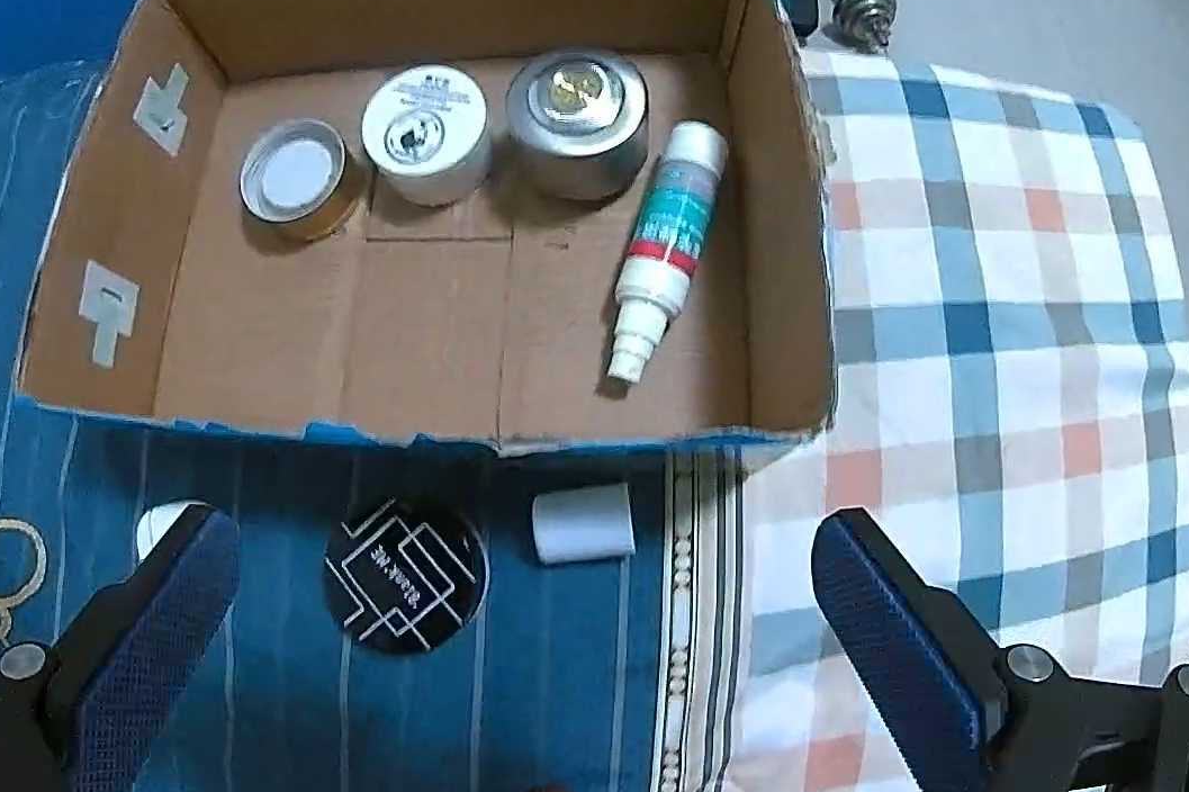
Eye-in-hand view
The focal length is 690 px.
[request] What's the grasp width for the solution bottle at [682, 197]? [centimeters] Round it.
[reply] 3 cm
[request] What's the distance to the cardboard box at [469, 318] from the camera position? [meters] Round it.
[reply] 0.32 m
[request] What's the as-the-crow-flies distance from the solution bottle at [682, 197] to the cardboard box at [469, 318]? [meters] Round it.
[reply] 0.11 m
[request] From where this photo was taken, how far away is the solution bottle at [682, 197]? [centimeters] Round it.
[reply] 30 cm
